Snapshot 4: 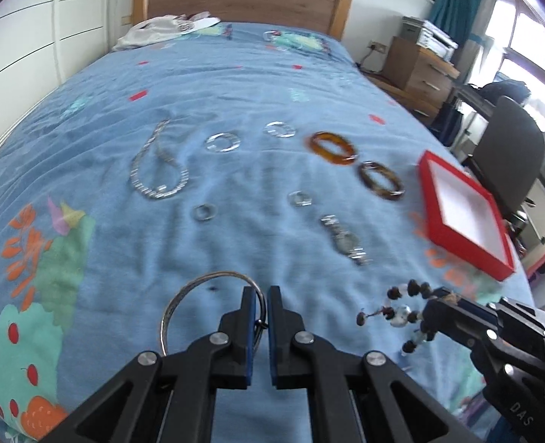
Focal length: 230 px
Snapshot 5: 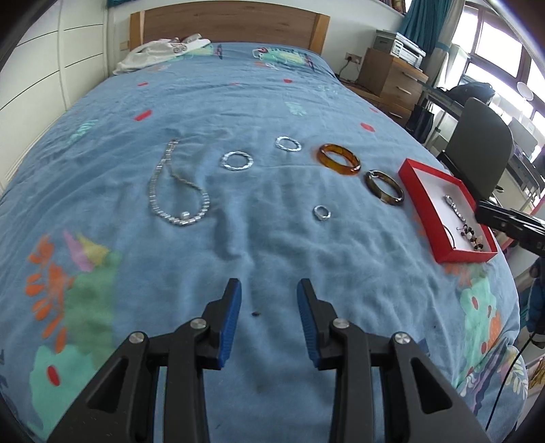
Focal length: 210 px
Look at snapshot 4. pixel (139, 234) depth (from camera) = 19.8 centimeters.
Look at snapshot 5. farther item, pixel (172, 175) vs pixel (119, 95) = Pixel (119, 95).
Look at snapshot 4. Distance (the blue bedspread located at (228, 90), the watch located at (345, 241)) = 38.4 centimeters.
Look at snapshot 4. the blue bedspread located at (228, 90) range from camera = 41.9 centimeters.
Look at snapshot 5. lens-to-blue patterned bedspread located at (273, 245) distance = 20.6 centimeters.
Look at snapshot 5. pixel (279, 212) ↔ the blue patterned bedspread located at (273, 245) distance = 4.2 centimeters.
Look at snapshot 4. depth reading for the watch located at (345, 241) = 23.0 centimeters.
